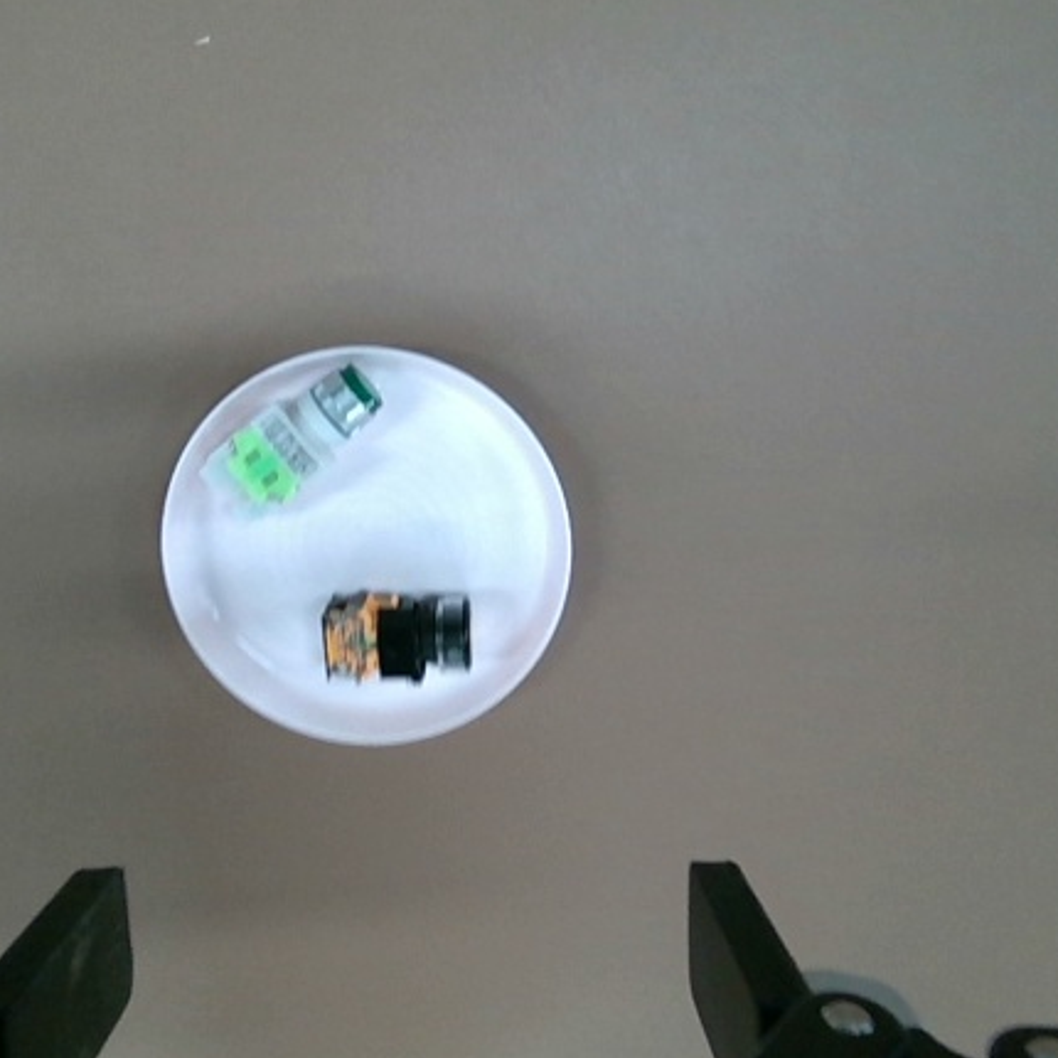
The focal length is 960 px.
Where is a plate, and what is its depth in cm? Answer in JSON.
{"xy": [441, 500], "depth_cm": 44.1}
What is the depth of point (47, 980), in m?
0.120
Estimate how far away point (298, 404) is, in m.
0.408
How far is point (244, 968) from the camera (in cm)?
50.7
